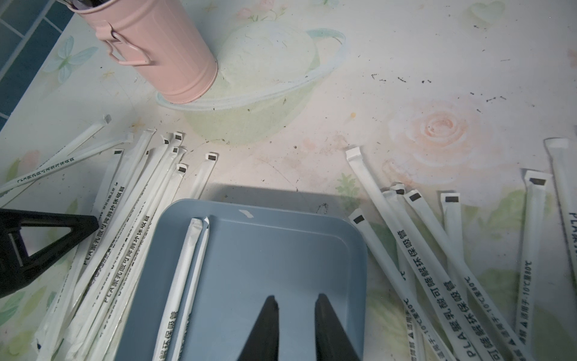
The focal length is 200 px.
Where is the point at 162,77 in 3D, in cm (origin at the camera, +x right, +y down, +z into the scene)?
(-15.9, -12.6, 25.0)

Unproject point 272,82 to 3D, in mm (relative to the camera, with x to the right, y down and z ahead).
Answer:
(-25, -130, 271)

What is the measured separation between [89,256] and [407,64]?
0.436m

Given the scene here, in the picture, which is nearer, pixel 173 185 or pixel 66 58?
pixel 173 185

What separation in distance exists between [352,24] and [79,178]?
1.406 ft

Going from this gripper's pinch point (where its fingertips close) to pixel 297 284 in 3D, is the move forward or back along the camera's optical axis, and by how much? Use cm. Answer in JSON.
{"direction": "forward", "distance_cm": 9.3}

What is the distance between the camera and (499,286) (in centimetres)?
16.3

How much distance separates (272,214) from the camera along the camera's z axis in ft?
0.620

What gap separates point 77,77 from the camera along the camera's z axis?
35.9 cm

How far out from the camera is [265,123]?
0.832 ft

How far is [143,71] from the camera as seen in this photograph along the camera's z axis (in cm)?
24.5

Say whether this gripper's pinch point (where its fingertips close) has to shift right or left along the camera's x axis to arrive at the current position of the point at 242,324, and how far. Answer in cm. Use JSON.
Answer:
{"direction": "left", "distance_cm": 4.5}

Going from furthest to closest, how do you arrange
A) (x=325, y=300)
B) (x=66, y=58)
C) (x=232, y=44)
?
(x=66, y=58)
(x=232, y=44)
(x=325, y=300)

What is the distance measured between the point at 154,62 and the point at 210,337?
10.95 inches

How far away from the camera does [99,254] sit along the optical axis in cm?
24.0

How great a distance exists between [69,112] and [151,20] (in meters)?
0.263

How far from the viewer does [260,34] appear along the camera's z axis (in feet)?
0.993

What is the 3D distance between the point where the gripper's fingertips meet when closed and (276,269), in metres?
0.104

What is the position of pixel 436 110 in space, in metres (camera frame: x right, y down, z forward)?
(0.156, -0.077, 0.217)

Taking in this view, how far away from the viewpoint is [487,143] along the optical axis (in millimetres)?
198

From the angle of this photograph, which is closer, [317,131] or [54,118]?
[317,131]

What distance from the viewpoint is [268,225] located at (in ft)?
0.684

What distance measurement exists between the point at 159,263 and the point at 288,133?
0.183m

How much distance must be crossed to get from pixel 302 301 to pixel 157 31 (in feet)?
0.950

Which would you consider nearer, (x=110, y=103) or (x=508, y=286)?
(x=508, y=286)

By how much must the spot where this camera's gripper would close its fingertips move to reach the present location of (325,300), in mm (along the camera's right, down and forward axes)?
(15, -3, -4)

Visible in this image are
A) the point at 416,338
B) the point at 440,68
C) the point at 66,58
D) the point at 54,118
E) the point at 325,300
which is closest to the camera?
the point at 325,300
